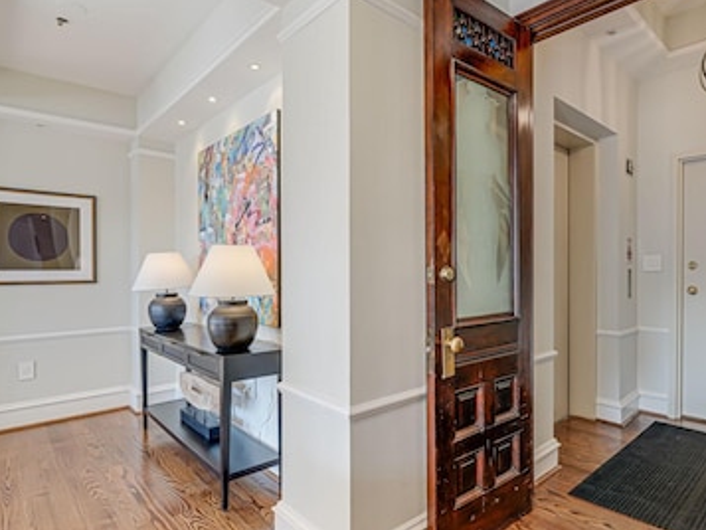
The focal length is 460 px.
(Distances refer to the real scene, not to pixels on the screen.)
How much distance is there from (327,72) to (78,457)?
9.60 feet

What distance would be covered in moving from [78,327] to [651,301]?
184 inches

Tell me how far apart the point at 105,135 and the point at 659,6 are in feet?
14.5

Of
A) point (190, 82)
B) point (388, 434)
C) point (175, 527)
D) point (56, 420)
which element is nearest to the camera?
point (388, 434)

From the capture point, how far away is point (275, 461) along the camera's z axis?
8.73 ft

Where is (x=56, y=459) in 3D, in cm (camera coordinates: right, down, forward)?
(-185, 124, 318)

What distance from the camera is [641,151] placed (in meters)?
3.52

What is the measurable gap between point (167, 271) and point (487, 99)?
2522 mm

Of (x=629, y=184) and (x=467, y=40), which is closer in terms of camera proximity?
(x=467, y=40)

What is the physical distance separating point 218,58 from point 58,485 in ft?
8.46

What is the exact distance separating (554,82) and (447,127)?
138cm

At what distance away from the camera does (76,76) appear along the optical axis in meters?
3.84

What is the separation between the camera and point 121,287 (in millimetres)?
4318

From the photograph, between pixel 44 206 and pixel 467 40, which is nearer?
pixel 467 40

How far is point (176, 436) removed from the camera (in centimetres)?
301

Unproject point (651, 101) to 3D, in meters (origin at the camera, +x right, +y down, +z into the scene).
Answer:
(2.40, -1.30, 3.46)

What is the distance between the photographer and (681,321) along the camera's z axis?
330cm

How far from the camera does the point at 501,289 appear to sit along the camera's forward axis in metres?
2.07

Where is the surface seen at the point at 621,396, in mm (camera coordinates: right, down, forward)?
(2051, 994, 3274)

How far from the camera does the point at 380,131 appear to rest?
1.75 metres

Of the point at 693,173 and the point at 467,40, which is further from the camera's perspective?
the point at 693,173

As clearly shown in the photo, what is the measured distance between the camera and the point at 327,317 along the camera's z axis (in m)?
1.77

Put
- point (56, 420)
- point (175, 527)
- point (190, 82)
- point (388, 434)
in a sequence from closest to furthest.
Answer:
point (388, 434) < point (175, 527) < point (190, 82) < point (56, 420)
